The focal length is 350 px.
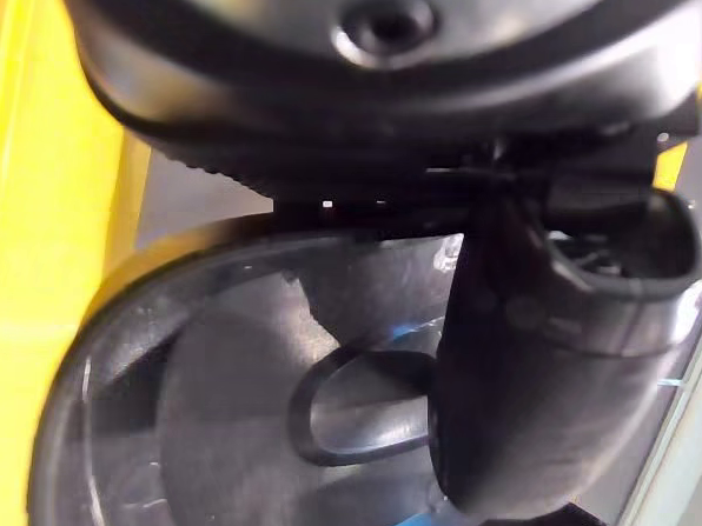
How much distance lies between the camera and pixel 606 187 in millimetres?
50

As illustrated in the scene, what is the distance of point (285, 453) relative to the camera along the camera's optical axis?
0.354ft

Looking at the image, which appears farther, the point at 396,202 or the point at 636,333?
the point at 396,202

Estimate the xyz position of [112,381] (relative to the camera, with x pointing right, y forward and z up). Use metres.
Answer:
(-0.054, 0.082, -0.027)

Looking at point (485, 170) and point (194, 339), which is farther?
point (194, 339)

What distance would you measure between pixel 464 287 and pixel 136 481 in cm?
9.6

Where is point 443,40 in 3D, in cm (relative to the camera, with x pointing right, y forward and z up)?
(1.1, 4.2, 2.5)

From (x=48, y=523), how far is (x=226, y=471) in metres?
0.040

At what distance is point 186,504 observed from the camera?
9.9 centimetres

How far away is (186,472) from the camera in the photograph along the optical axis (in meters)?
0.098

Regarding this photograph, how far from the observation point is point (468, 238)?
0.228 feet

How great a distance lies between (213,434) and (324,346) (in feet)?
0.126

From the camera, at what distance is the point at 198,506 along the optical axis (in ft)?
0.331

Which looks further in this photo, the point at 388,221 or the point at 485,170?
the point at 388,221

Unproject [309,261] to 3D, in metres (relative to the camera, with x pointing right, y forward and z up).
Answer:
(-0.010, 0.090, 0.000)

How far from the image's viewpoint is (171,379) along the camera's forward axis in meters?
0.089

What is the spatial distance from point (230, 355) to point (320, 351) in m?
0.024

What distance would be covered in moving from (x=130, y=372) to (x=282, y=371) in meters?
0.036

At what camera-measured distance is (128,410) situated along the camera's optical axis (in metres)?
0.086

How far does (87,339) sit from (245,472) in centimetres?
5.9

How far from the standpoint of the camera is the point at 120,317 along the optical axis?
3.10 inches
